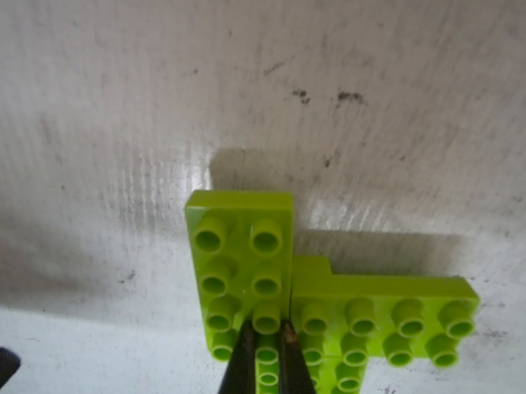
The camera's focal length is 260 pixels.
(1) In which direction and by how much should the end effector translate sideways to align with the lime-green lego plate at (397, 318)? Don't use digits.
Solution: four centimetres right
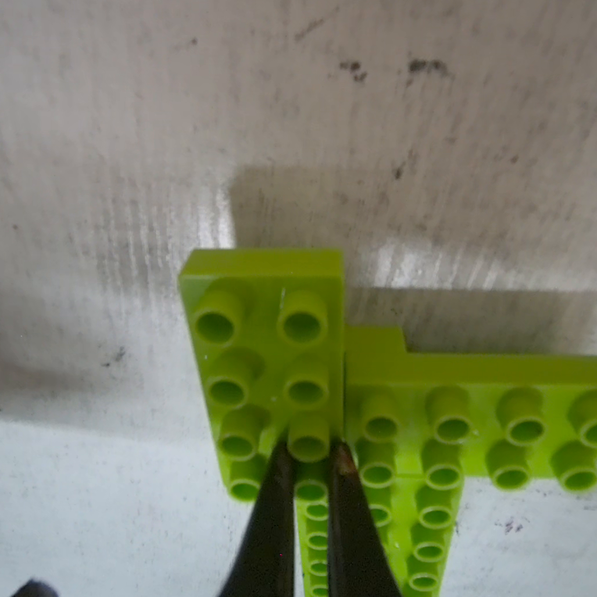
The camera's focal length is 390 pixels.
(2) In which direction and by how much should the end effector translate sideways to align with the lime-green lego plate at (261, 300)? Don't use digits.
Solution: one centimetre left
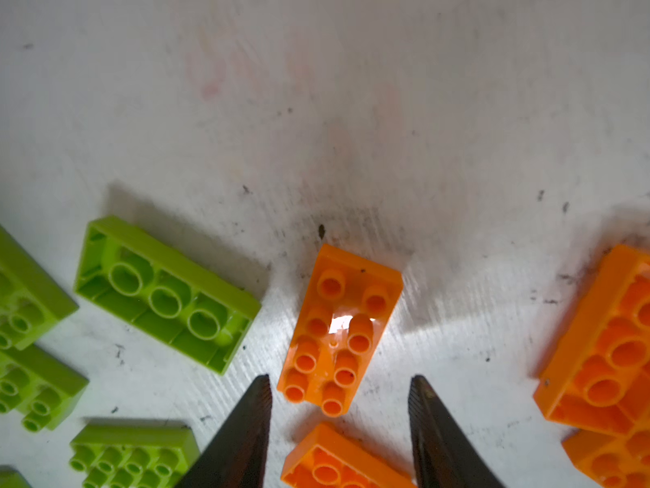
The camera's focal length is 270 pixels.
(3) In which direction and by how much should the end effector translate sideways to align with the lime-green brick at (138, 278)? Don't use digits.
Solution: eight centimetres left
